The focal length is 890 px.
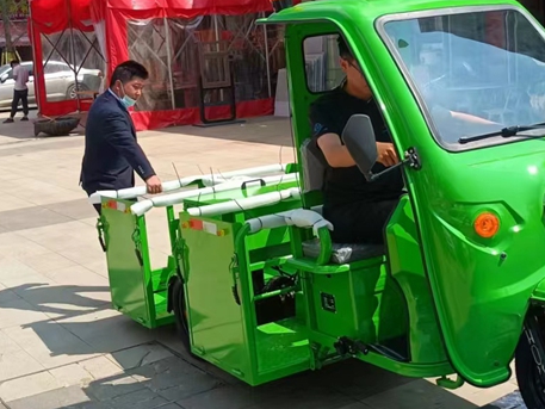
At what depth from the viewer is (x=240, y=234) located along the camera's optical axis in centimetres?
415

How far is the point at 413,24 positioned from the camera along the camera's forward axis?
148 inches

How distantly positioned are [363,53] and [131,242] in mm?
2409

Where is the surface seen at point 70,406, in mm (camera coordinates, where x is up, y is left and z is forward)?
(-1055, 1053, 4775)

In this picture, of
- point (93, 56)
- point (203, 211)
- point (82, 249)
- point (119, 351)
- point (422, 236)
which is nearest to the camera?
point (422, 236)

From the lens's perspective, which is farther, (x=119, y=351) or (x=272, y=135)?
(x=272, y=135)

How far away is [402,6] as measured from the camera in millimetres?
3797

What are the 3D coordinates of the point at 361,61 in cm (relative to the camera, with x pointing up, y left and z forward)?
(59, -37, 365)

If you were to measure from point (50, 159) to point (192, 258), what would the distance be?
35.7 feet

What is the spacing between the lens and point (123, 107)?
20.7 ft

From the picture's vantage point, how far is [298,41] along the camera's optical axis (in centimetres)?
437

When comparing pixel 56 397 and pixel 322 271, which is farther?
pixel 56 397

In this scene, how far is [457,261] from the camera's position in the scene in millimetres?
3374

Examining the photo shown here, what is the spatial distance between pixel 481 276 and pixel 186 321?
7.49 feet

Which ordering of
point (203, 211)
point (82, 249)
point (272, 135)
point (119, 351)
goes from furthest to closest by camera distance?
point (272, 135) → point (82, 249) → point (119, 351) → point (203, 211)

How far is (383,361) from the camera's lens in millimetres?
3773

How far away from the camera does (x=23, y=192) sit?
11785mm

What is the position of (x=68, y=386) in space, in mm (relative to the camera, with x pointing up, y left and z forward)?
(-1009, 1126, 5044)

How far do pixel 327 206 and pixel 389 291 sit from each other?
0.50 metres

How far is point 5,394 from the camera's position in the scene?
502cm

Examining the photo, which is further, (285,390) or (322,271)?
(285,390)

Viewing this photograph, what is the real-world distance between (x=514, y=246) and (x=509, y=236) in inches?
1.7

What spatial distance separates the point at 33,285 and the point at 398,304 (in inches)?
160
